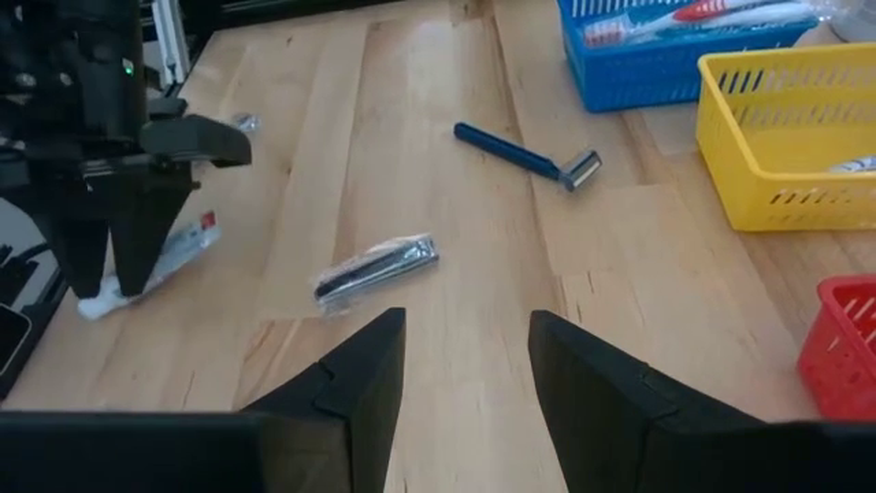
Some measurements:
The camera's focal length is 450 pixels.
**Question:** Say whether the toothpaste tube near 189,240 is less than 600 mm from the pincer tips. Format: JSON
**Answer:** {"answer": true}

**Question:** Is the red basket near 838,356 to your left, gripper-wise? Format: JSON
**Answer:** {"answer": false}

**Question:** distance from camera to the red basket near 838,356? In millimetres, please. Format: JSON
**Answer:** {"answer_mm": 178}

